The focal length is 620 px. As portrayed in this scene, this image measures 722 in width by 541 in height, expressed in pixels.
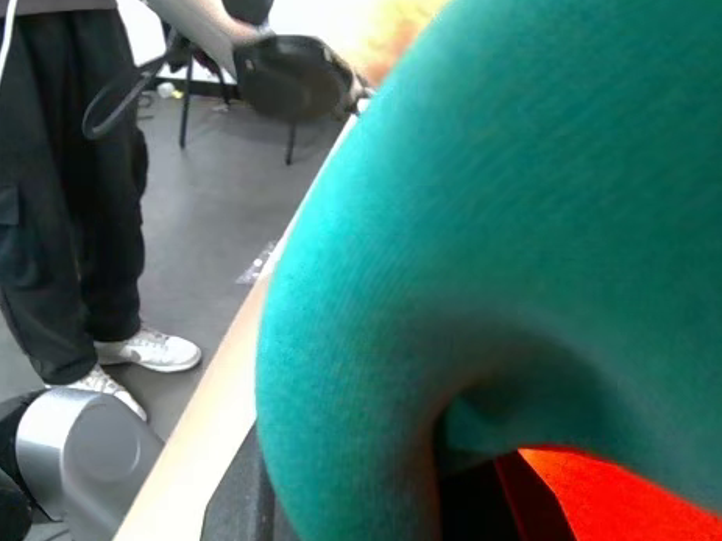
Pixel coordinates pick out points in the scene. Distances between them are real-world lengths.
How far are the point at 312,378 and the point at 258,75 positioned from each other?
0.349 metres

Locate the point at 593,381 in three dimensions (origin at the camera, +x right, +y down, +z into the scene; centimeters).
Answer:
(2.3, 1.1, 6.2)

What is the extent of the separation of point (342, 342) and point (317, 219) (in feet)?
0.037

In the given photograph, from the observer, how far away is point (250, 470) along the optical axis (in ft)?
0.219

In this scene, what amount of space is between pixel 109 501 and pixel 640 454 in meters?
0.382

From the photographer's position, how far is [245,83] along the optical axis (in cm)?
38.2

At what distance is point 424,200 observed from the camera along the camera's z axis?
53 millimetres

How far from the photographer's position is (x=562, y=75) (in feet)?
0.170

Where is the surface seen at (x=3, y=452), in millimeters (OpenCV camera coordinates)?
(-202, 103, 325)

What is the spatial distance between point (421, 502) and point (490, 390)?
0.013m

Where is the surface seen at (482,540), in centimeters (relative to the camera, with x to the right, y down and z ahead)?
(1.2, 2.8, 6.2)

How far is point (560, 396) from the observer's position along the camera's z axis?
6.4cm

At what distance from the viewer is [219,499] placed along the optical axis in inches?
2.66

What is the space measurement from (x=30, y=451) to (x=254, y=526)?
0.337m

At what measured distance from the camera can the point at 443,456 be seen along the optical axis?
0.215 feet

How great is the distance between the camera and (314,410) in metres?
0.055

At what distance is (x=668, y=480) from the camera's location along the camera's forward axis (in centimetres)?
6.6
